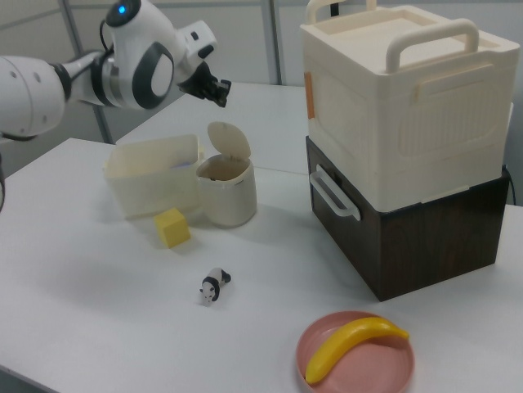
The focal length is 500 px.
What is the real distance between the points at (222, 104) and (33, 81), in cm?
54.0
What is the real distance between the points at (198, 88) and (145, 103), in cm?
18.1
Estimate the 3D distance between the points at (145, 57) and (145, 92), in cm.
5.8
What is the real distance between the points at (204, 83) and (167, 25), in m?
0.166
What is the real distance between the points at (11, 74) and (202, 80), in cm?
43.2
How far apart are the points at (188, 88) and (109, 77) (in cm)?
19.5
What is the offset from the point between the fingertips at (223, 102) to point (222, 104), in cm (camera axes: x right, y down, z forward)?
-0.1, 0.6, -1.4
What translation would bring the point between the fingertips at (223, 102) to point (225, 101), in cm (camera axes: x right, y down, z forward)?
0.5, 0.0, -2.0
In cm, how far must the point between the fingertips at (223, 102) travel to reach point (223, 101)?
2.4
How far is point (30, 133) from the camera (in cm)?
65.8
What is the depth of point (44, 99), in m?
0.645
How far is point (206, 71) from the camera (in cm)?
100.0
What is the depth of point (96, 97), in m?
0.878
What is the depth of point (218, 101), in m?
1.114
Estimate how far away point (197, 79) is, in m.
0.986
